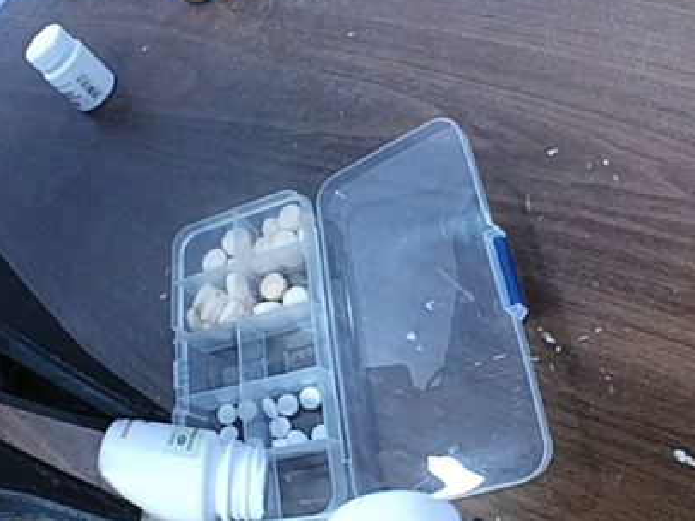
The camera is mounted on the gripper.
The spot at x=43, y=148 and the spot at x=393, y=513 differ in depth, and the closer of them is the spot at x=393, y=513.
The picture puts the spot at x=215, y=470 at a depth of 15.3 cm.
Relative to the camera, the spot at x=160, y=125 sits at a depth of 31.7 cm.
